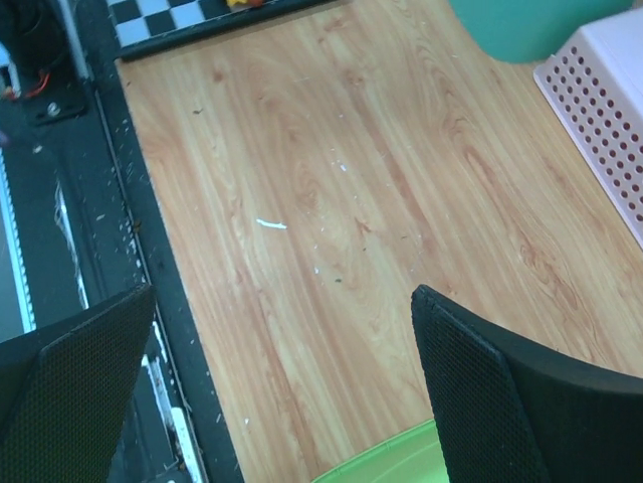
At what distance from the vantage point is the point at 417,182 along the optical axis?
50.0 cm

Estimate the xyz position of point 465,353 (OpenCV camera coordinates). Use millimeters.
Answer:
(34, 26, 104)

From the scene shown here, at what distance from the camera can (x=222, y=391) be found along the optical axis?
0.417 metres

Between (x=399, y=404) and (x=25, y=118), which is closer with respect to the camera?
(x=399, y=404)

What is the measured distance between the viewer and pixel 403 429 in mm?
417

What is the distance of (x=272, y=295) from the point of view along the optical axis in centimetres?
44.9

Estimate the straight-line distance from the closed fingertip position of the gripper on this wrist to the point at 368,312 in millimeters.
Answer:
312

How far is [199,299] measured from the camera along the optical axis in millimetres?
443

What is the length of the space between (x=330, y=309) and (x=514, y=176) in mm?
266

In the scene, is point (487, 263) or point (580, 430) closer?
point (580, 430)

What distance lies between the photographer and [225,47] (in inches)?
21.46

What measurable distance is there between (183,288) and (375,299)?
0.201 m

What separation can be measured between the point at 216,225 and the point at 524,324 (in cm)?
34.1

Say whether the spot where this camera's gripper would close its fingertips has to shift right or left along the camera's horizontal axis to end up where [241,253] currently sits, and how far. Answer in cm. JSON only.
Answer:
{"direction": "left", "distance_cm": 7.2}

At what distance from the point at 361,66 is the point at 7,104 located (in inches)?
17.17

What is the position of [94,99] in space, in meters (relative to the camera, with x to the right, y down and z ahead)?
(-0.277, -0.174, 0.511)

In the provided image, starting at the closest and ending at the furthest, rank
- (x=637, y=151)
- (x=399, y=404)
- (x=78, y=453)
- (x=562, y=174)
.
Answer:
1. (x=78, y=453)
2. (x=399, y=404)
3. (x=637, y=151)
4. (x=562, y=174)

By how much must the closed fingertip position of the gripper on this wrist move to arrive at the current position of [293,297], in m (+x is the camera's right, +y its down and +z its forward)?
(-0.015, 0.039, 0.302)

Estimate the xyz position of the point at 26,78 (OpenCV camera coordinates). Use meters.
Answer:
(-0.360, -0.198, 0.503)

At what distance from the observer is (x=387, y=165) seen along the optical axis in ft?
1.657

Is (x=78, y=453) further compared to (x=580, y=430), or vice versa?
(x=78, y=453)

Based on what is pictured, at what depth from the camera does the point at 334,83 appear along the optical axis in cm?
53.7

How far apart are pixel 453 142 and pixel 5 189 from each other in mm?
519

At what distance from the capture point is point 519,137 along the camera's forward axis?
20.73 inches

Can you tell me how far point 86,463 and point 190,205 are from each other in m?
0.396

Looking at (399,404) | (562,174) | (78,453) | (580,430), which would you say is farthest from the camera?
(562,174)

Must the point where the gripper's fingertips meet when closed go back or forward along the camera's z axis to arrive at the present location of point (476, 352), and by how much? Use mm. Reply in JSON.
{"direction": "back", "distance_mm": 51}
